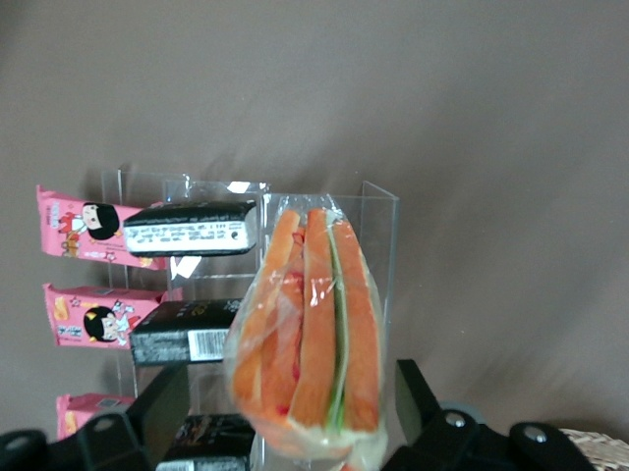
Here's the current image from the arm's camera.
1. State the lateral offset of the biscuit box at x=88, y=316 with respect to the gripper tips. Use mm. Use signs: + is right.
-188
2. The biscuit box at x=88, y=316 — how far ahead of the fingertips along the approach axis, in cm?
16.2
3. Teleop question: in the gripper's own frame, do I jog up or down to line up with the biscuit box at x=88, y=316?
down
